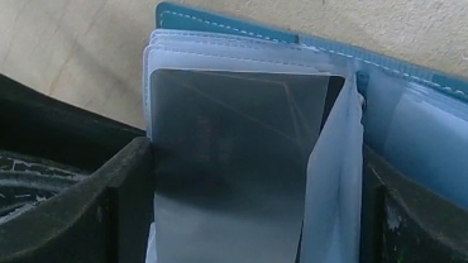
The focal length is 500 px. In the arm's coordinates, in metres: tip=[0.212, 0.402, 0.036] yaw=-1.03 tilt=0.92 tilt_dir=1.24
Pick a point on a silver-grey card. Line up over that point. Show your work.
Silver-grey card: at (218, 207)
Going straight down, the gripper lands at: (247, 146)
Offset right in the image ≈ -0.001 m
Offset up in the image ≈ -0.016 m
Image right, in the arm's axes = (cos(yaw), sin(yaw)) = (cos(-1.03), sin(-1.03)) = (0.515, -0.857)
Image up, in the arm's axes = (-sin(yaw), cos(yaw)) = (0.857, 0.515)
Move = offset right × image right + offset up × image up = -0.001 × (0.515, -0.857) + (-0.016) × (0.857, 0.515) = (-0.014, -0.007) m
Goal = tip + move = (0.212, 0.402) + (-0.014, -0.007) = (0.198, 0.395) m
Distance to move = √((-0.014)² + (-0.007)²) = 0.016 m
Lined up before moving (within 0.02 m)? 0.016 < 0.02, so yes
